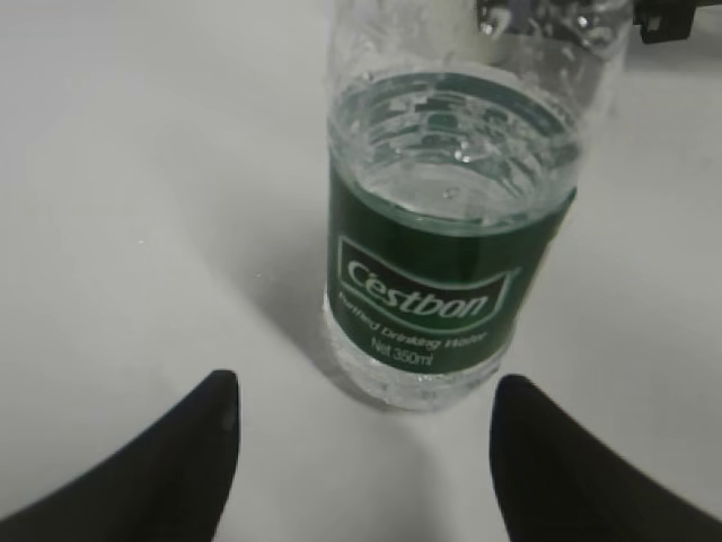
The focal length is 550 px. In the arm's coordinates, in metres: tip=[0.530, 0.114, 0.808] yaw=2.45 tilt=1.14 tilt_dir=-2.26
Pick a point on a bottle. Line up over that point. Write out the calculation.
Bottle: pixel (434, 259)
Spot straight below the gripper: (369, 484)
Offset right in the image ≈ 0.012 m
Offset up in the image ≈ 0.018 m
Image right, in the arm's axes = (cos(yaw), sin(yaw)) = (cos(2.45), sin(2.45)) = (-0.770, 0.638)
Image up, in the arm's axes = (-sin(yaw), cos(yaw)) = (-0.638, -0.770)
Move = offset right × image right + offset up × image up = 0.012 × (-0.770, 0.638) + 0.018 × (-0.638, -0.770) = (-0.021, -0.006) m
New position = tip + move = (0.530, 0.114) + (-0.021, -0.006) = (0.509, 0.108) m
Distance to move = √((-0.021)² + (-0.006)²) = 0.022 m
Lined up before the move (within 0.02 m)? 0.022 ≥ 0.02, so no
